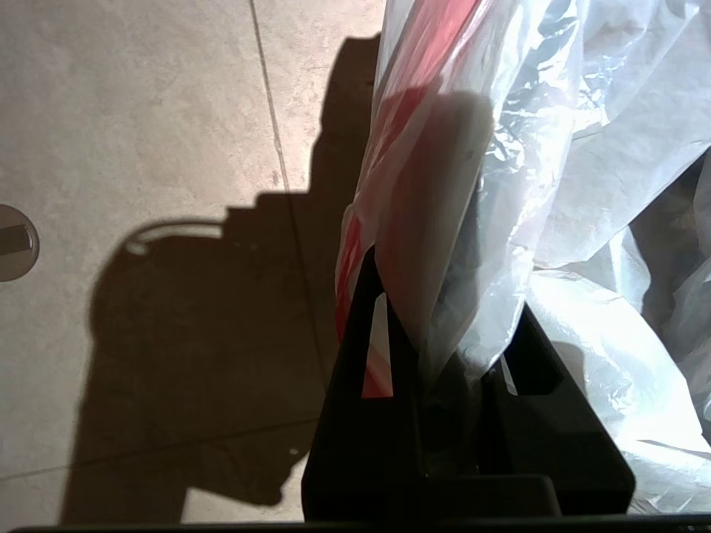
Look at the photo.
point (306, 203) camera range: 38.7 cm
estimated depth of point (210, 249): 39.0 cm
3D dist point (187, 114) to point (292, 101): 8.1 cm
straight-line distance point (75, 269) to point (306, 203): 18.9 cm
point (187, 114) camera distance: 38.0 cm
point (49, 385) distance to camera: 40.1 cm
depth of point (75, 269): 39.2 cm
depth at point (292, 101): 37.9 cm
